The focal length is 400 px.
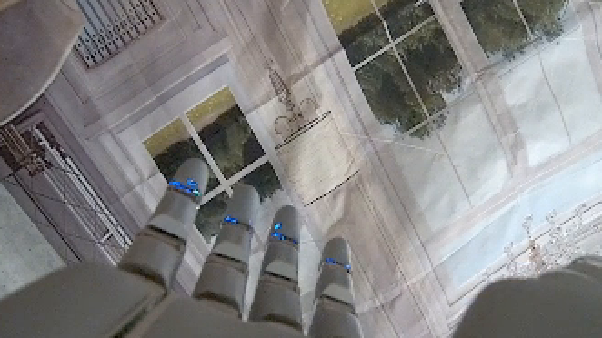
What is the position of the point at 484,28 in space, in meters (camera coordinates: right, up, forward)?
(0.295, 0.203, 0.688)

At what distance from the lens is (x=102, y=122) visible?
0.659 metres

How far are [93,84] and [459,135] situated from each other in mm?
588

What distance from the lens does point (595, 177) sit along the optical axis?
0.738 m

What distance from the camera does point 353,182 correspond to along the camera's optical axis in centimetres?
71.4

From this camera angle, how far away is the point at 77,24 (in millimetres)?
639

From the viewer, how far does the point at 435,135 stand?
2.259 ft

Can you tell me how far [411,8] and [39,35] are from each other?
1.867ft

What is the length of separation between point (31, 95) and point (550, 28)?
808 mm

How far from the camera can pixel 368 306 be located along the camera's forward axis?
707 millimetres

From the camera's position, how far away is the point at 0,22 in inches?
23.88

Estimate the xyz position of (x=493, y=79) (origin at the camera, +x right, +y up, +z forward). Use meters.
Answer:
(0.312, 0.129, 0.681)

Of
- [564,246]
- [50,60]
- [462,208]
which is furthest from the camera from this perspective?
[564,246]

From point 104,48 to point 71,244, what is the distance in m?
0.293

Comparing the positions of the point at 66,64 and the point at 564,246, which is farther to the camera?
the point at 564,246

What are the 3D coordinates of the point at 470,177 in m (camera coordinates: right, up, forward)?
(0.285, -0.017, 0.686)

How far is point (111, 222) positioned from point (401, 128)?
1.662ft

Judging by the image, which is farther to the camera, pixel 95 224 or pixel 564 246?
pixel 564 246

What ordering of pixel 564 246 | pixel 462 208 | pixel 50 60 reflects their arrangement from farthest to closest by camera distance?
pixel 564 246 → pixel 462 208 → pixel 50 60

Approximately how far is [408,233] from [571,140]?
1.021 ft

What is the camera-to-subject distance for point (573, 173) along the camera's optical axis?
724mm

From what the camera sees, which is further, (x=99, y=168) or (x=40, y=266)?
(x=40, y=266)

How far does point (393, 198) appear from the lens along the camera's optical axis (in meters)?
0.699
